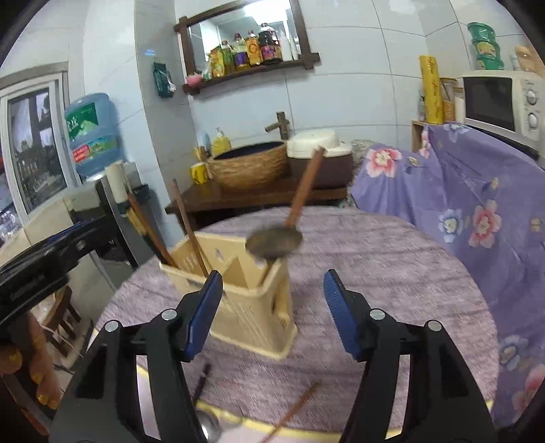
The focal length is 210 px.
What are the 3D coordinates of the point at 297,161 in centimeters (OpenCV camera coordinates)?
(8.1, -19.9, 68.8)

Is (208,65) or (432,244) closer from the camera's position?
(432,244)

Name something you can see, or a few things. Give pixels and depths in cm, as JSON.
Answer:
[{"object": "metal ladle", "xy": [274, 240], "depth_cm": 18.1}, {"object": "dark utensil", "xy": [201, 378], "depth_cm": 21.8}]

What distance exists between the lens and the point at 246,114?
1.060 meters

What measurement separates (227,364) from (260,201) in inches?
23.80

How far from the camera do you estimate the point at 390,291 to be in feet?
0.968

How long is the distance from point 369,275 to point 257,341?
225mm

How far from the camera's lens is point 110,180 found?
2.202ft

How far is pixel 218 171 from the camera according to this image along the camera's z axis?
0.812m

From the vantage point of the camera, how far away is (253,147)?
1052 millimetres

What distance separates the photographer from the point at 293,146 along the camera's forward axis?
67.3 centimetres

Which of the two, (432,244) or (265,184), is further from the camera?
(265,184)

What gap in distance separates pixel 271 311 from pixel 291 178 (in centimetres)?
73.2

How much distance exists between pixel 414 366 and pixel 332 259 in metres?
0.348

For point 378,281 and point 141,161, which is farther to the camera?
point 141,161

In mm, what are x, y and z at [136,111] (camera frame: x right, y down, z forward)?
(-640, -507, 724)

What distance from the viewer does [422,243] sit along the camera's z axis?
0.362 meters

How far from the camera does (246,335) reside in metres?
0.233
